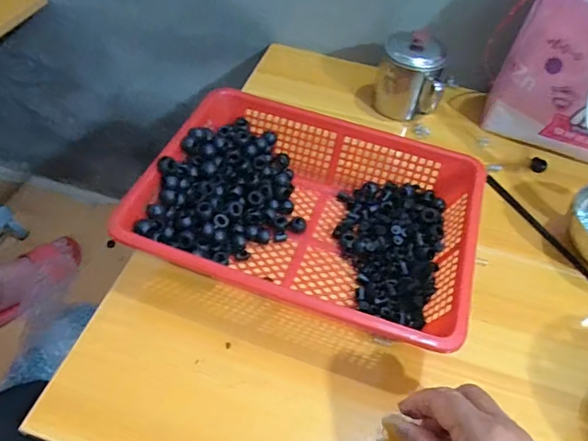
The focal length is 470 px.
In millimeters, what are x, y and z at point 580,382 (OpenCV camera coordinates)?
(248, 140, 403)

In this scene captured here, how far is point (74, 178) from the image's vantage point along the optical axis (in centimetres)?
118.4

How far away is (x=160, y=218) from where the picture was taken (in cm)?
42.2

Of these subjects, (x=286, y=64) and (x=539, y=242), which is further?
(x=286, y=64)

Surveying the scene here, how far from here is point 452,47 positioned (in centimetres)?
62.7

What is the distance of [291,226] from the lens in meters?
0.484

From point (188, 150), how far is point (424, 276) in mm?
255

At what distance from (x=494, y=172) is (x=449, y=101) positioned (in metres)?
0.146

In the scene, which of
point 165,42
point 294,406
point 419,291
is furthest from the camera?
point 165,42

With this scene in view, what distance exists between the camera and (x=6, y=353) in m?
0.867

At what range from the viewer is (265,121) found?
20.48 inches

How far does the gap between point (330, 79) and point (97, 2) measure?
0.488 meters

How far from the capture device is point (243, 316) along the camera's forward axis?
424 mm

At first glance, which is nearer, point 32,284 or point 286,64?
point 286,64

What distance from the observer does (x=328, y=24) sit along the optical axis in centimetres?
75.9

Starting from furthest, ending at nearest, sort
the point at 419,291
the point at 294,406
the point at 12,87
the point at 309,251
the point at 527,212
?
the point at 12,87, the point at 527,212, the point at 309,251, the point at 419,291, the point at 294,406

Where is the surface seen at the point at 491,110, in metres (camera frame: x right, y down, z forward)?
(0.256, -0.143, 0.604)

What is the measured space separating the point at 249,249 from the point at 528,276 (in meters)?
0.290

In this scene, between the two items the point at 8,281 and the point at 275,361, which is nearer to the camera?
the point at 275,361

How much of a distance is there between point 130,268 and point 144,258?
0.019m

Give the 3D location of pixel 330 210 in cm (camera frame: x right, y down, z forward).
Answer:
(4.0, -1.0, 51.0)

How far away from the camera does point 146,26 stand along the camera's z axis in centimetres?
84.5

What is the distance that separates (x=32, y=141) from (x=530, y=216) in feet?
3.551
